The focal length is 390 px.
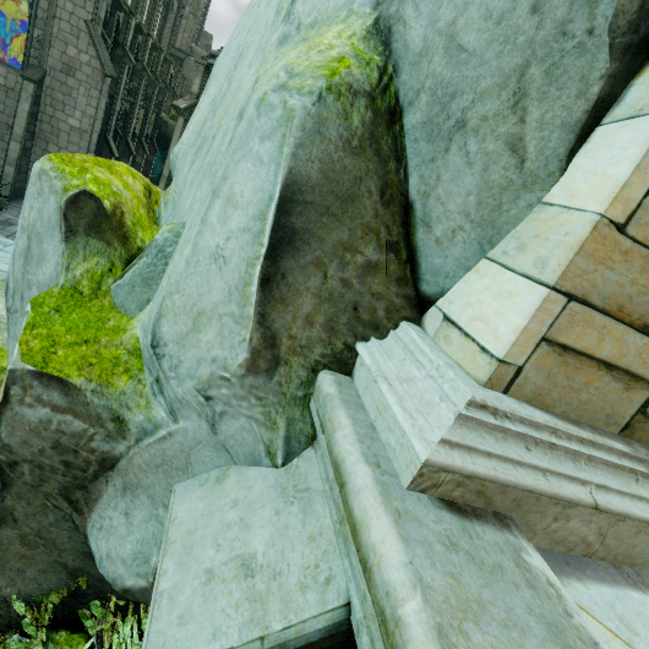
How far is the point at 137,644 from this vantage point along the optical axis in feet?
8.70

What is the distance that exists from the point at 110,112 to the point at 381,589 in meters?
36.8

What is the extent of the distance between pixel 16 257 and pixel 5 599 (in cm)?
305

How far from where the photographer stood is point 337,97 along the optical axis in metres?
1.97

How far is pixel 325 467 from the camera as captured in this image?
5.89 feet

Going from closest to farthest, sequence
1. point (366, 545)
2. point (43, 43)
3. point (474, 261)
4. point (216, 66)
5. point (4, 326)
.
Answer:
point (366, 545), point (474, 261), point (216, 66), point (4, 326), point (43, 43)

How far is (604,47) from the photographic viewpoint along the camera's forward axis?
1.64 meters

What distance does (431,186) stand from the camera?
7.03ft

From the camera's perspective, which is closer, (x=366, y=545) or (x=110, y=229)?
(x=366, y=545)

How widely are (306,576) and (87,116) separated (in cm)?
2456

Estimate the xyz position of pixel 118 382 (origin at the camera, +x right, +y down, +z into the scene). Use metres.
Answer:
(-1.29, 0.36, 2.36)

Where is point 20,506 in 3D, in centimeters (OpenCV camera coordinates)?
(-221, 132, 269)

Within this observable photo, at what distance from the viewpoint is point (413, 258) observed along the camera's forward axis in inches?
89.6

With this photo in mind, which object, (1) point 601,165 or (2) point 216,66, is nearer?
(1) point 601,165

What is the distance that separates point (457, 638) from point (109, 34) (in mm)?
34558

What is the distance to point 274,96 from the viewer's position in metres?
2.09

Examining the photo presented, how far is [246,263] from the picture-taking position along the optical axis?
2.00 metres

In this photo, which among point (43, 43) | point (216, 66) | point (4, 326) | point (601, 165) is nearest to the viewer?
point (601, 165)

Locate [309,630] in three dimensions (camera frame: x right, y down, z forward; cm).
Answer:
(-5, 99, 126)

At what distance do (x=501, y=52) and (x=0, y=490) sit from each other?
405 centimetres

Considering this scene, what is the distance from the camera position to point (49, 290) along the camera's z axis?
2.88m

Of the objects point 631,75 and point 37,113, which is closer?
point 631,75

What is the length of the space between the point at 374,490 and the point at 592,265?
4.08ft
